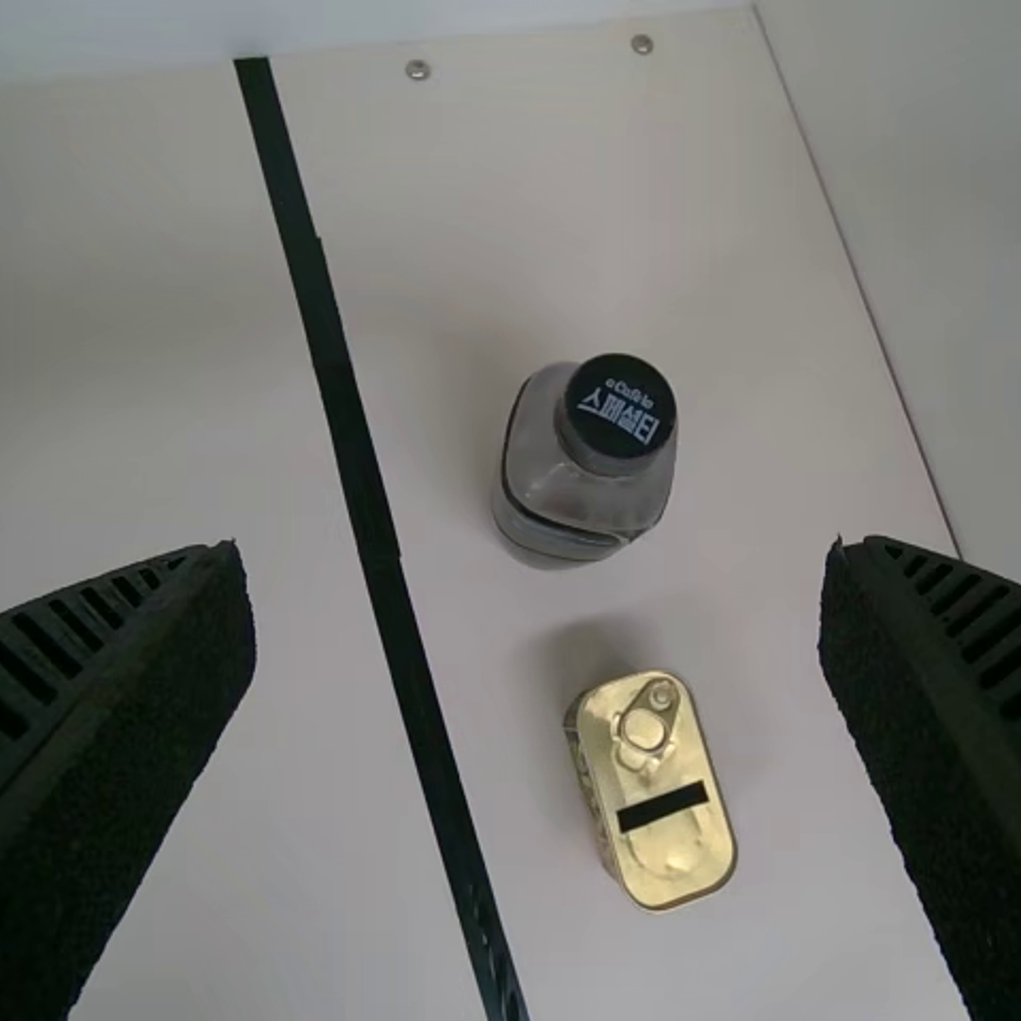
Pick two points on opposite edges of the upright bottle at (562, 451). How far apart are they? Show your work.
Actual span ≈ 6.5 cm
Opposite edges: (502, 443), (672, 467)
Apparent span = √((672 − 502)² + (467 − 443)²) = 172 px
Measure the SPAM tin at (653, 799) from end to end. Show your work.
Actual span ≈ 10.0 cm
Opposite edges: (616, 678), (685, 902)
Apparent span = √((685 − 616)² + (902 − 678)²) = 234 px
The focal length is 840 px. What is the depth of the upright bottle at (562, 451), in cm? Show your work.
Distance from the camera = focal length × actual span / apparent span = 840 × 6.5 / 172 = 31.7 cm
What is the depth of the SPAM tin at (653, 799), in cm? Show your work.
Distance from the camera = focal length × actual span / apparent span = 840 × 10.0 / 234 = 35.9 cm
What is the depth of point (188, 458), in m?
0.405
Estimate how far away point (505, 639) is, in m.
0.417
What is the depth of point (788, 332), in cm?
48.9
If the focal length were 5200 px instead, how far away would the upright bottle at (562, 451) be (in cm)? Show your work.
Distance from the camera = focal length × actual span / apparent span = 5200 × 6.5 / 172 = 196.5 cm
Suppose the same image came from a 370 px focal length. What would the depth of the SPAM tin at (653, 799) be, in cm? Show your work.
Distance from the camera = focal length × actual span / apparent span = 370 × 10.0 / 234 = 15.8 cm
